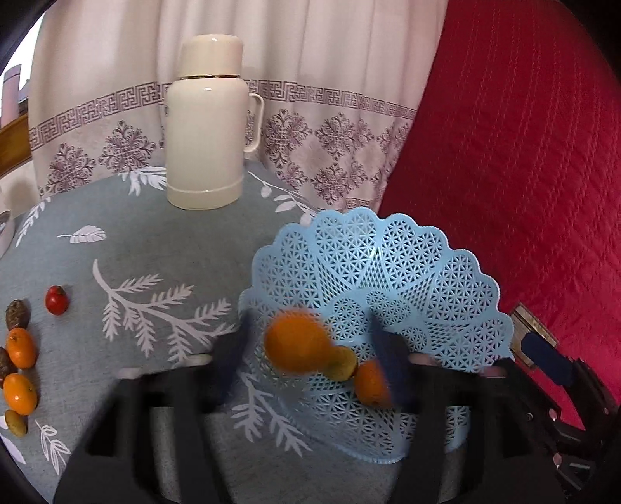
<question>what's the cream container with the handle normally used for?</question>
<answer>keeping drinks hot or cold</answer>
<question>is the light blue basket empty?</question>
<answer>No, there are a few roundish items in it.</answer>
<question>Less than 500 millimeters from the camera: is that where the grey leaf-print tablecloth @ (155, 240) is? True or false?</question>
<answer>true</answer>
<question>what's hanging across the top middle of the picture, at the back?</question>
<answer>a light patterned curtain</answer>
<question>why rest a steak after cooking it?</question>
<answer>so it holds onto its juices</answer>
